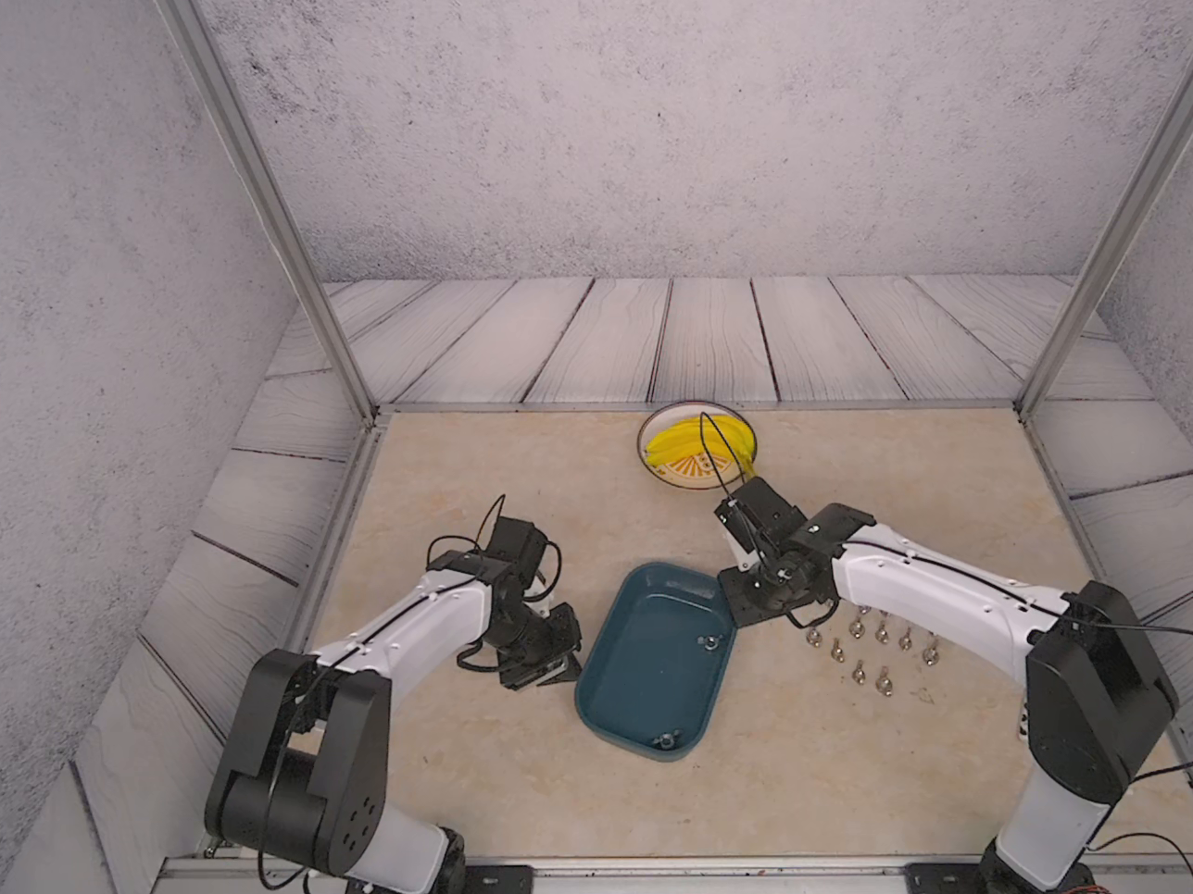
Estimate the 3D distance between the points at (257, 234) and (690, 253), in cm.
60.7
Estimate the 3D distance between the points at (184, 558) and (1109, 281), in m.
1.294
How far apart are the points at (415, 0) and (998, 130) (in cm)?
73.3
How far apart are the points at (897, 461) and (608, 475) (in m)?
0.479
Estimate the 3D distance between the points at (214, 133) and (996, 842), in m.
1.175
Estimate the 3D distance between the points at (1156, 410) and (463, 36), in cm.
101.4
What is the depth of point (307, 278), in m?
1.043
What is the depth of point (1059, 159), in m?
0.940
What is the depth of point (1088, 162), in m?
0.942
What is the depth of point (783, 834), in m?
0.799
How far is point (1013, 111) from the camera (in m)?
0.894
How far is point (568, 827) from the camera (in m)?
0.808
